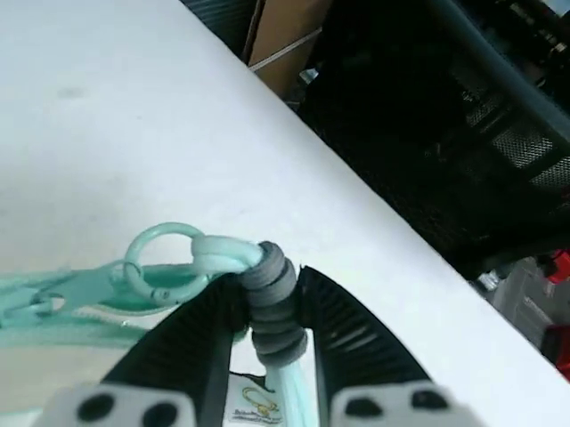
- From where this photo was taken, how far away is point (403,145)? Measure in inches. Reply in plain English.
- From the viewpoint of this photo, point (403,145) is 22.9 in away.
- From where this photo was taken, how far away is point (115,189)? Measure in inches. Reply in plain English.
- From the viewpoint of this photo, point (115,189) is 13.9 in away.
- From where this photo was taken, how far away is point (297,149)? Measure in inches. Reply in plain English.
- From the viewpoint of this photo, point (297,149) is 18.5 in away.
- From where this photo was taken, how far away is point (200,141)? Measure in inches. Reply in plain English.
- From the viewpoint of this photo, point (200,141) is 16.4 in away.
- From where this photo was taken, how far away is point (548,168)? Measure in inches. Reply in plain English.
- From the viewpoint of this photo, point (548,168) is 18.0 in away.
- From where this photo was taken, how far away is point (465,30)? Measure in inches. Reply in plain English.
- From the viewpoint of this photo, point (465,30) is 15.6 in away.
